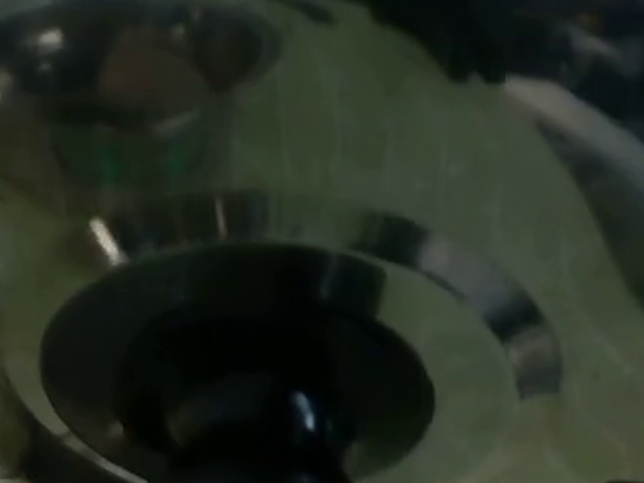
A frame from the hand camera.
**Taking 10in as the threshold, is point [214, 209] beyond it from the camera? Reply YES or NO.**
NO

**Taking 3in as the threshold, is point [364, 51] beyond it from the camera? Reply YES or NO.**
YES

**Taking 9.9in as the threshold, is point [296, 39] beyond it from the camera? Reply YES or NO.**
NO

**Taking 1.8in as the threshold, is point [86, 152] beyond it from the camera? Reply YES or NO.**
YES

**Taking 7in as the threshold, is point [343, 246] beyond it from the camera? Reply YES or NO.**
NO

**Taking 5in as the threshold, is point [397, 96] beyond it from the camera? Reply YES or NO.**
NO

